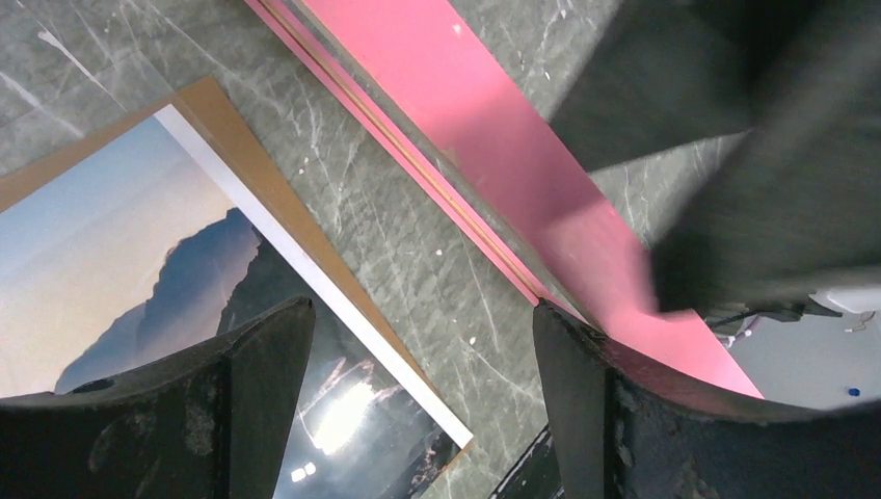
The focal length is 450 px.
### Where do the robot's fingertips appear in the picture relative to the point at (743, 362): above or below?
Above

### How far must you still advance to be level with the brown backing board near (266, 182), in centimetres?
19.5 cm

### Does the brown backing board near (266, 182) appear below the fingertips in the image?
No

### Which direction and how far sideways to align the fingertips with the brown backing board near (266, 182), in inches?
Left by 5.4 in

